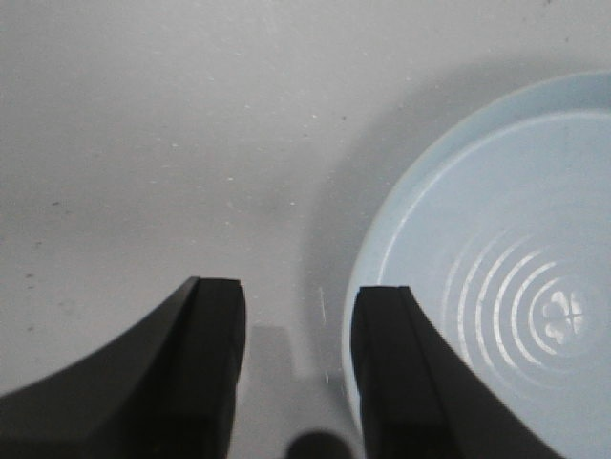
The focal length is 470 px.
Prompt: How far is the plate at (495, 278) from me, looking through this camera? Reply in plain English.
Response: About 18.9 cm from the camera.

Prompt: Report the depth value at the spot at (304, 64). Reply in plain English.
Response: 18.1 cm or so.

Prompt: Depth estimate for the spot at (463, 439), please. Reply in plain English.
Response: I'd estimate 6.7 cm.

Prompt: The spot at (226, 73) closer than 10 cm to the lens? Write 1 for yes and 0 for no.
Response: 0

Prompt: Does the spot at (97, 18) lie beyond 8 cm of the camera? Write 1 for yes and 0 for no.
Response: 1

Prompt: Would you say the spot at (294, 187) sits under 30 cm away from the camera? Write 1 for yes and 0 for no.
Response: 1

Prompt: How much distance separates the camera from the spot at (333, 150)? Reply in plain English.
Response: Depth: 18.4 cm.

